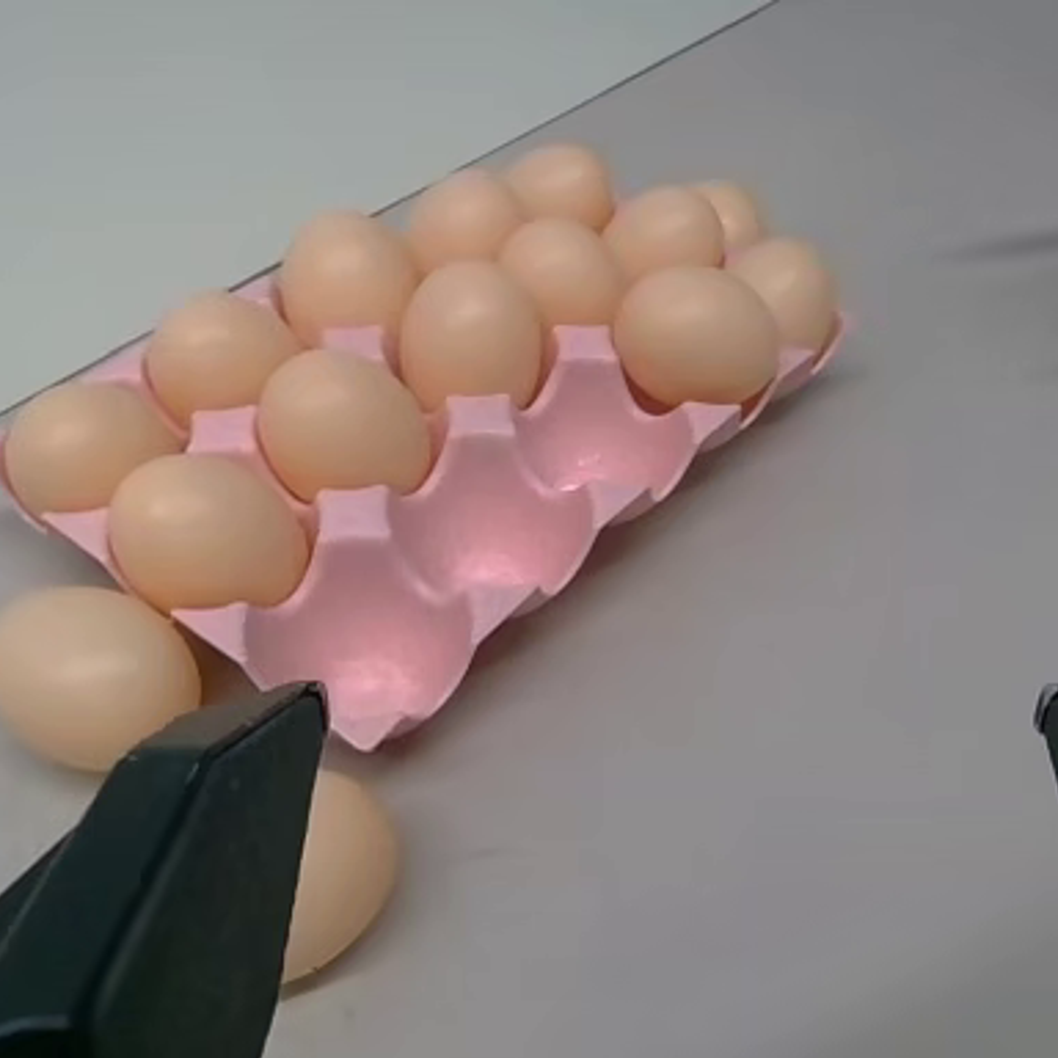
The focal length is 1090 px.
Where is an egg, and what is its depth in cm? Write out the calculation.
Pixel: (89, 673)
Opposite edges: (6, 723), (159, 615)
Apparent size = sqrt((159 - 6)^2 + (723 - 615)^2) = 187 px
Actual size: about 3.8 cm
Distance from the camera = focal length * actual size / apparent size = 1090 * 3.8 / 187 = 22.1 cm
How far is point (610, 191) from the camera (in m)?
0.36
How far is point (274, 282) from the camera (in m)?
0.32
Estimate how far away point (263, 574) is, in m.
0.25
